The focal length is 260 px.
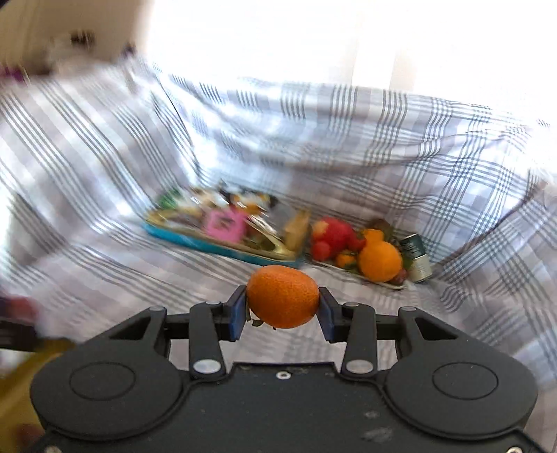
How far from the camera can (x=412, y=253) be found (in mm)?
474

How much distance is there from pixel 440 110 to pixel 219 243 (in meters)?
0.477

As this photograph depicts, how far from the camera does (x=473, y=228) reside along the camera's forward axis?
407 mm

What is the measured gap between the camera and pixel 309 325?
0.314 m

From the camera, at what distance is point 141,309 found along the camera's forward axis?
276 mm

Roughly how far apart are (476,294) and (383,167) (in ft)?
0.985

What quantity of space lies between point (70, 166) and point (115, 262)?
0.197 metres

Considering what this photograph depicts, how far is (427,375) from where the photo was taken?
0.159 feet

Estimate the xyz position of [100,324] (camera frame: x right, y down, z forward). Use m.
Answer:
(-0.213, 0.108, 0.232)

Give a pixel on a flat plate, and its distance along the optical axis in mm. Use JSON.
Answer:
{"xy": [383, 284], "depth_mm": 412}

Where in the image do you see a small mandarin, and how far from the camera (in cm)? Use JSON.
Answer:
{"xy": [283, 296], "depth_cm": 12.2}

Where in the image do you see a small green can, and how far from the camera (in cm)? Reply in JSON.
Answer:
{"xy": [418, 260], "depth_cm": 46.8}

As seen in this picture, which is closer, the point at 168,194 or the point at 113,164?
the point at 113,164

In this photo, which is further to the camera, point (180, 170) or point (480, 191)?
point (180, 170)

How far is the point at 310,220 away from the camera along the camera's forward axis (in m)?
0.579

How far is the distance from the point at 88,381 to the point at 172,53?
751mm

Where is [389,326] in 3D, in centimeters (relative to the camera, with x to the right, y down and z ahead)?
(3.8, 3.5, 8.6)

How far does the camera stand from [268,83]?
46.7 centimetres

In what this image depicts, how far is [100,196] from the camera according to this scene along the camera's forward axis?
0.403m

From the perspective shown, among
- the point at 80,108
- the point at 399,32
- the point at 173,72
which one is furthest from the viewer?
the point at 173,72
